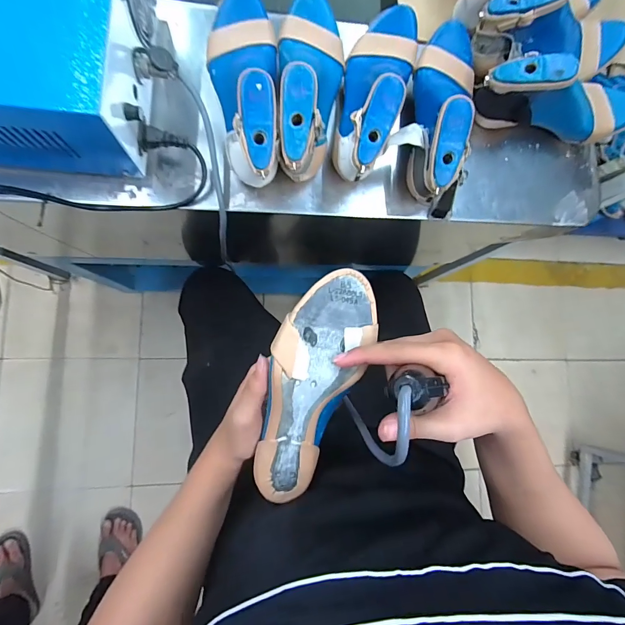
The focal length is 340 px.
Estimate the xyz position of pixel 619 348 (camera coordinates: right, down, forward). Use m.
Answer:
(1.244, 0.144, 1.359)

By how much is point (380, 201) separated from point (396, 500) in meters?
0.37

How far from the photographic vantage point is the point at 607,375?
1373mm

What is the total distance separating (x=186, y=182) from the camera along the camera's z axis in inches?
17.88

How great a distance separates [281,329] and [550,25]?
568 mm

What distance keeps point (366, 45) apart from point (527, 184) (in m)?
0.32

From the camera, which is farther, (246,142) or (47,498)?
(47,498)

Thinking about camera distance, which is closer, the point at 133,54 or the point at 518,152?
the point at 133,54

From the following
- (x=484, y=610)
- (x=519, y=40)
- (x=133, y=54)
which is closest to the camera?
(x=484, y=610)

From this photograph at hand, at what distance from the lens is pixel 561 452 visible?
1.33m

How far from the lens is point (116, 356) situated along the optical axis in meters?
1.16

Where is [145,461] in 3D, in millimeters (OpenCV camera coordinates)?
(-551, 493, 1156)

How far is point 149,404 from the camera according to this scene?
46.71 inches

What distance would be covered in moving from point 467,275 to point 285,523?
1.30 m

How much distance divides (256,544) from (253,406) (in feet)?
0.36

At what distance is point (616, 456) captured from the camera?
46.98 inches

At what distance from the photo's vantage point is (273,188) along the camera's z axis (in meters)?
0.48

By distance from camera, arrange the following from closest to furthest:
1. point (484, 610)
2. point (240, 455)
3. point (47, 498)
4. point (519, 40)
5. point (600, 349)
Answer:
point (484, 610)
point (240, 455)
point (519, 40)
point (47, 498)
point (600, 349)

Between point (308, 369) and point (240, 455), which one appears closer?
point (308, 369)

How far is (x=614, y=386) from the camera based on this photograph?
1.37 m

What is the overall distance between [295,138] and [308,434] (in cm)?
31.4

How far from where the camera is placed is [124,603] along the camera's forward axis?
1.080 feet

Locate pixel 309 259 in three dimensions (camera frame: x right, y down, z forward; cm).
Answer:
(-1.2, -19.4, 125.2)
